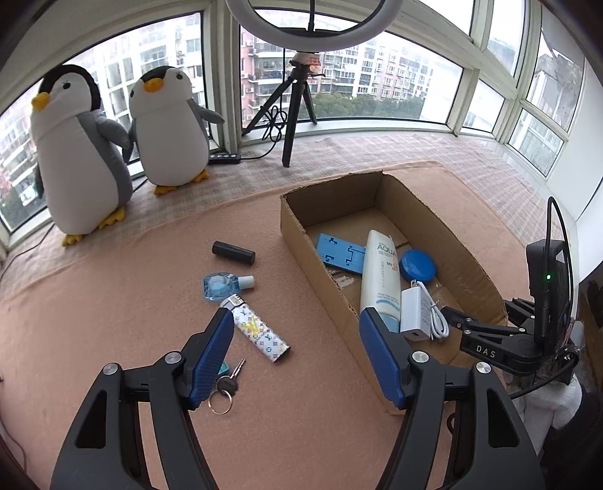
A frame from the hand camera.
Let me check the distance from the cardboard box at (x=352, y=204) to the small blue bottle at (x=221, y=285). In centimetres, please. A rough figure will do. Reply in plain English.
Just about 20 cm.
Can you estimate how long the small blue bottle is (centimetres)? A rough figure will do. Reply in plain English.
That's around 5 cm.
distance from camera to the small blue bottle (centimetres)? A rough figure will do. Reply in plain English.
23 cm from the camera.
